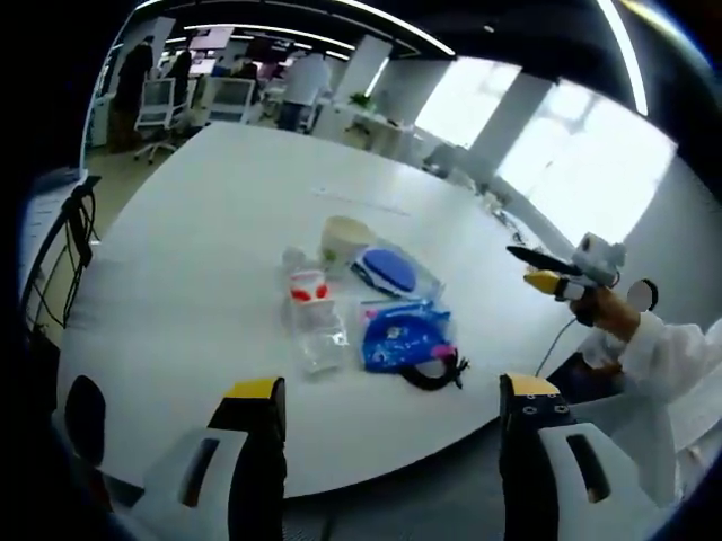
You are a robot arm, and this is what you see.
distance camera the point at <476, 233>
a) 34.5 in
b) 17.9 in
a
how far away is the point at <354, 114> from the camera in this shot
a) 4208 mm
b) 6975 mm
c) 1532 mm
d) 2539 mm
d
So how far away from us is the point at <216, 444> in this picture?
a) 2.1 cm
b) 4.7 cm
b
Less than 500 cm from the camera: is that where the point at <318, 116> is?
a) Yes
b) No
a
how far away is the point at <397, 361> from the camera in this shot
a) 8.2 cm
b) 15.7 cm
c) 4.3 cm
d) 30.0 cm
d
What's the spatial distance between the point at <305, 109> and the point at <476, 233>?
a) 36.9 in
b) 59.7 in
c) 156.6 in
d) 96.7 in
d
